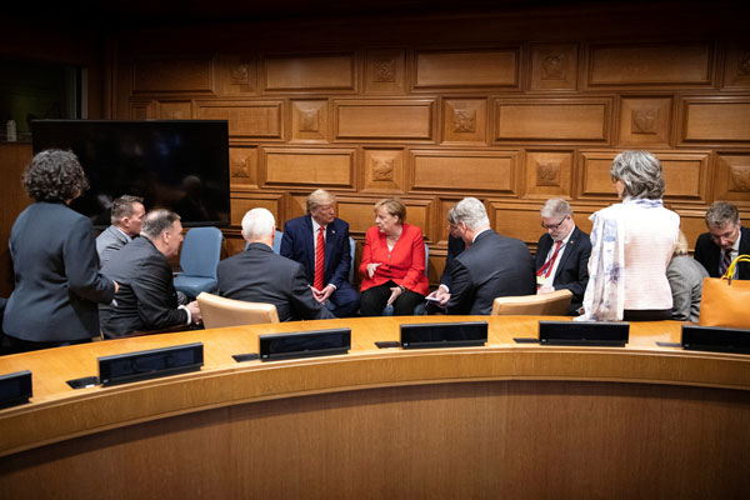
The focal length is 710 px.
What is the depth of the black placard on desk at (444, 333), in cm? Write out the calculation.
Edge pixels: (400, 336), (488, 332)
Real size ≈ 29.9 cm
Size in the image = √((488 - 400)² + (336 - 332)²) = 88 px
Depth = focal length · real size / size in the image = 710 · 29.9 / 88 = 241.2 cm
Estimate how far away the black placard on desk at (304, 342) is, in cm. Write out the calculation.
Edge pixels: (259, 348), (351, 340)
Real size ≈ 29.7 cm
Size in the image = √((351 - 259)² + (348 - 340)²) = 92 px
Depth = focal length · real size / size in the image = 710 · 29.7 / 92 = 229.2 cm
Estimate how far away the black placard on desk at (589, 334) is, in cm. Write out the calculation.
Edge pixels: (538, 332), (629, 334)
Real size ≈ 31.4 cm
Size in the image = √((629 - 538)² + (334 - 332)²) = 91 px
Depth = focal length · real size / size in the image = 710 · 31.4 / 91 = 245.0 cm
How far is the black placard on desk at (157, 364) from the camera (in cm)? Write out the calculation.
Edge pixels: (98, 372), (203, 356)
Real size ≈ 30.9 cm
Size in the image = √((203 - 98)² + (372 - 356)²) = 106 px
Depth = focal length · real size / size in the image = 710 · 30.9 / 106 = 207.0 cm
